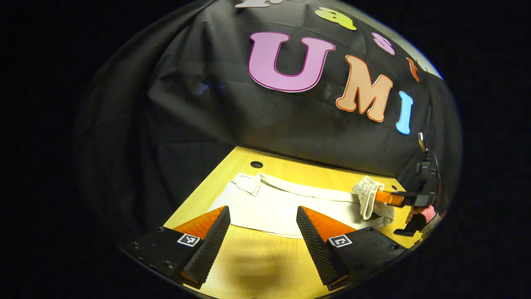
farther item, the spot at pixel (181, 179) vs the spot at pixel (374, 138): The spot at pixel (181, 179)
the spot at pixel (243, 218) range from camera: 0.292 metres
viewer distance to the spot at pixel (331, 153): 0.553 metres
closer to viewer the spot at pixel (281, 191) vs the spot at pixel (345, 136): The spot at pixel (281, 191)
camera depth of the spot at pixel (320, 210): 0.349 metres
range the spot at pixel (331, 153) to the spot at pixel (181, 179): 0.751 metres
